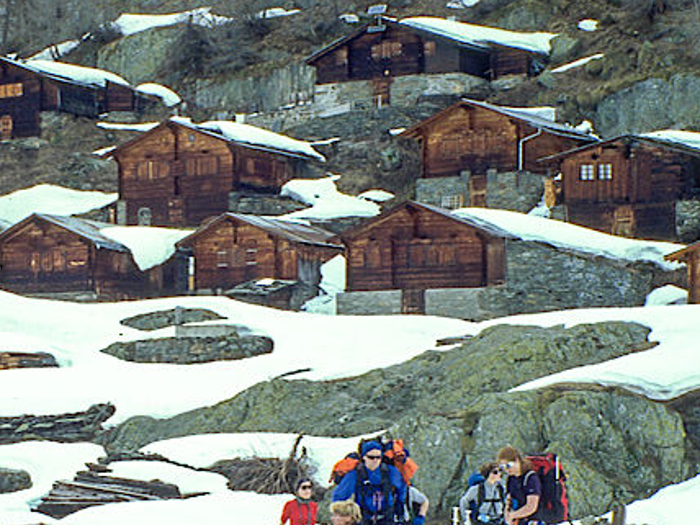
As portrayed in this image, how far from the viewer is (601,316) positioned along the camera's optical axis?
36201 millimetres

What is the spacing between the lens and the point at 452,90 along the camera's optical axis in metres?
74.8

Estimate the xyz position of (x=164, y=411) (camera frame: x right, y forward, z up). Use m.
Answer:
(-4.44, 33.79, -3.57)

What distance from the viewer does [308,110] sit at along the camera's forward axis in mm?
78972

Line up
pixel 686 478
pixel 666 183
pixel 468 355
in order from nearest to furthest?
1. pixel 686 478
2. pixel 468 355
3. pixel 666 183

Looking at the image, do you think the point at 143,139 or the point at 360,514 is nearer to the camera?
the point at 360,514

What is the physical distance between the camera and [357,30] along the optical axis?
3072 inches

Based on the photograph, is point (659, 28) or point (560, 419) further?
point (659, 28)

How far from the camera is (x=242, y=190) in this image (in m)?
65.2

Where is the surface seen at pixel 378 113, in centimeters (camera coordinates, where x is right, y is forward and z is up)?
(136, 7516, 764)

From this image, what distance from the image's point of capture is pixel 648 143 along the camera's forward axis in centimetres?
5796

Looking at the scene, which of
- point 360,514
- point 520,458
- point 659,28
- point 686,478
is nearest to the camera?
point 360,514

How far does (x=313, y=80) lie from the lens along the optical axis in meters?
79.3

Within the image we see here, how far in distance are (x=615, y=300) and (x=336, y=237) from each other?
1213 centimetres

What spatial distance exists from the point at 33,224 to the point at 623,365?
33.7 m

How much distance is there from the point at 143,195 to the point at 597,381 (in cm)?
4100

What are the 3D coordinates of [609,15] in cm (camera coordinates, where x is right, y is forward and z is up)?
(1361, 8010, 1309)

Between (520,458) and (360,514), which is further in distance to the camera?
(520,458)

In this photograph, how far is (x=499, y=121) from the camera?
208 feet

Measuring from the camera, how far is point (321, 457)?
29.2m

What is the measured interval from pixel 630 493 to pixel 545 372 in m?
5.78

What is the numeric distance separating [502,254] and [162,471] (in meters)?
24.7

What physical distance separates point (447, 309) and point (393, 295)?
211 cm
